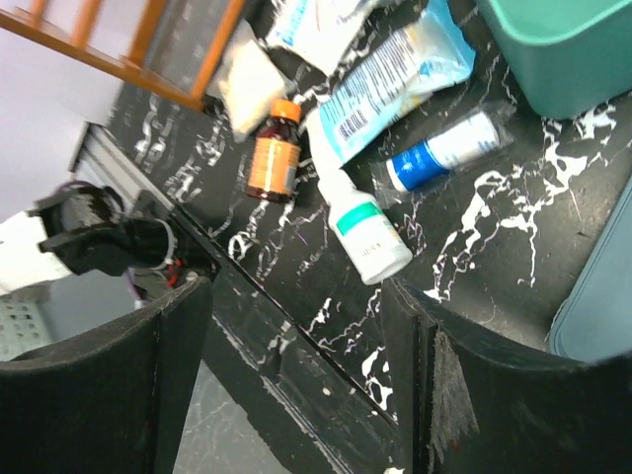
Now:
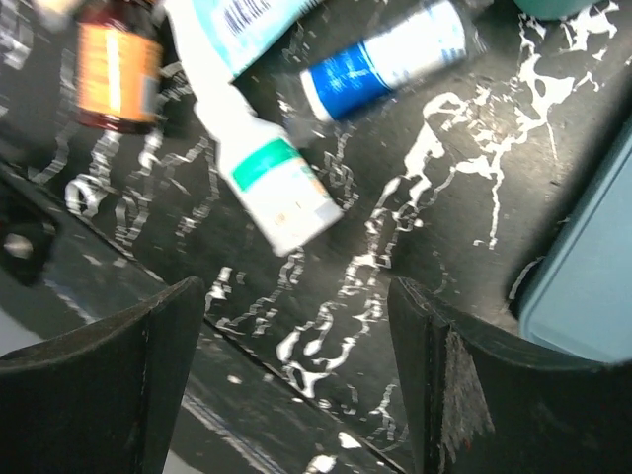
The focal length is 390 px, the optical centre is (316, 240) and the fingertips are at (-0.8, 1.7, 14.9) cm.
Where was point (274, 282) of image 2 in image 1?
[362, 311]
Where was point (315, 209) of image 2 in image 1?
[391, 248]
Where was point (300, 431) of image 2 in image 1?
[376, 442]
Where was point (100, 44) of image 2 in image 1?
[266, 148]
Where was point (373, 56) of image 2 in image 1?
[432, 148]
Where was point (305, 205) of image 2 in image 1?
[383, 245]
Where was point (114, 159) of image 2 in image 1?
[260, 220]
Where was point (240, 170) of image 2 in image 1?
[341, 221]
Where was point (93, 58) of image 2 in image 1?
[260, 156]
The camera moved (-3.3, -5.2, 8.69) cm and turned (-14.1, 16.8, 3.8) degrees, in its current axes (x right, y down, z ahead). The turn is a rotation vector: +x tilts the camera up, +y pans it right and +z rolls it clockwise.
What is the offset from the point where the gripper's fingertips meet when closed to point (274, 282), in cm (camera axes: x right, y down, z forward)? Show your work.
Match in image 1: (362, 311)
Lens distortion: small
Without the rotation = (362, 311) rotated by (14.1, -16.8, -3.8) degrees = (248, 214)
Shift in y = 214 - 282 = -68 px
Pixels from centre = 214 - 240 = -26 px
Depth = (focal length * move down - pixels from centre * move ahead) / shift = (390 * (-5.2) - (-26) * 8.69) / (-68) = (-2028 - (-225.94)) / (-68) = -1802.06 / (-68) = 26.5 cm
Right of the camera = (x - centre x) * depth / focal length = (274 - 316) * 26.5 / 390 = -2.9 cm
Down from the camera = (y - centre y) * depth / focal length = (282 - 240) * 26.5 / 390 = 2.9 cm
Offset = (right, down, depth) - fingertips = (-2.9, 2.9, 26.5) - (-0.8, 1.7, 14.9) = (-2.1, 1.2, 11.6) cm
Between the fingers? no
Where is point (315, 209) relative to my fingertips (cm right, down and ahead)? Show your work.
Match in image 1: (391, 248)
Lens distortion: small
Without the rotation = (391, 248) rotated by (14.1, -16.8, -3.8) degrees = (273, 149)
Shift in y = 149 - 209 = -60 px
Pixels from centre = 149 - 240 = -91 px
Depth = (focal length * move down - pixels from centre * move ahead) / shift = (390 * (-5.2) - (-91) * 8.69) / (-60) = (-2028 - (-790.79)) / (-60) = -1237.21 / (-60) = 20.6 cm
Right of the camera = (x - centre x) * depth / focal length = (315 - 316) * 20.6 / 390 = -0.1 cm
Down from the camera = (y - centre y) * depth / focal length = (209 - 240) * 20.6 / 390 = -1.6 cm
Offset = (right, down, depth) - fingertips = (-0.1, -1.6, 20.6) - (-0.8, 1.7, 14.9) = (0.7, -3.3, 5.7) cm
Between the fingers? no
